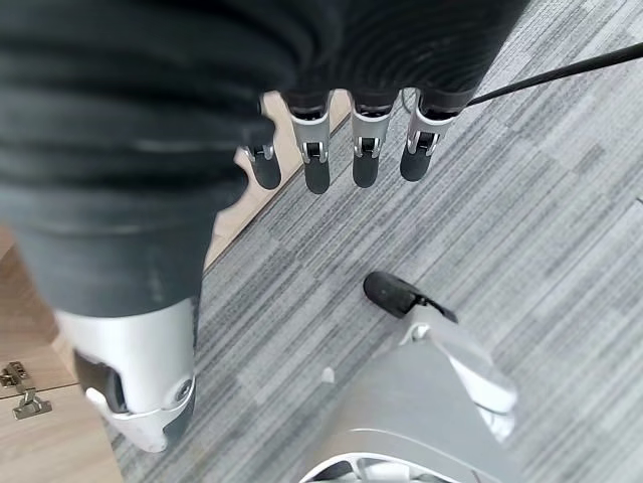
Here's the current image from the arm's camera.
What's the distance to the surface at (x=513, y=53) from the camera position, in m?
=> Depth: 0.634 m.
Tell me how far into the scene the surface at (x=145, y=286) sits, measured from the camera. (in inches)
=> Roughly 2.4 in from the viewpoint.
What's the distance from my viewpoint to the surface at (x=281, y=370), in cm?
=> 63.2 cm or so.
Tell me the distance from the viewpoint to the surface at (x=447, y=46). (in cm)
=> Estimated at 6.8 cm.
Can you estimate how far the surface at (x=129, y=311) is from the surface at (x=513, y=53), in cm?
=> I'd say 83.6 cm.
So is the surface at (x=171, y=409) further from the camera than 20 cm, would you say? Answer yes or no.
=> no
